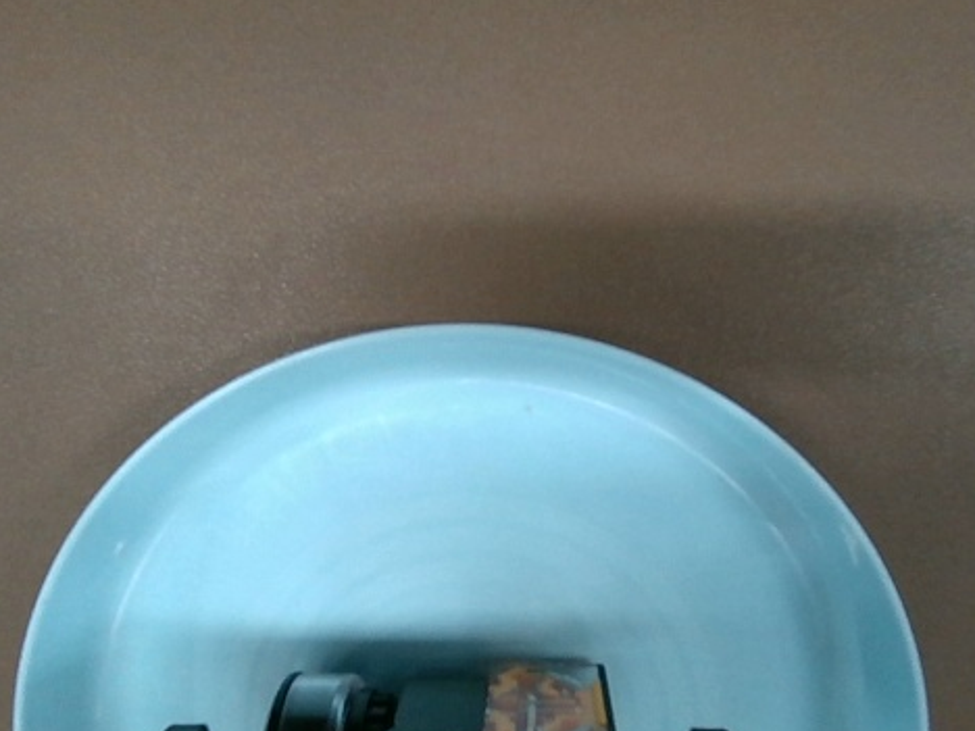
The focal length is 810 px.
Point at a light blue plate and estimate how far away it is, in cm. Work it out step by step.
Location: (394, 505)
Edge pixels: (28, 641), (911, 641)
Size in the image = 911 - 28 = 883 px
Real size ~ 17.4 cm
Depth = focal length * real size / size in the image = 810 * 17.4 / 883 = 16.0 cm
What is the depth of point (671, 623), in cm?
16.9
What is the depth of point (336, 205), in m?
0.160
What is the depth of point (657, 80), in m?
0.155
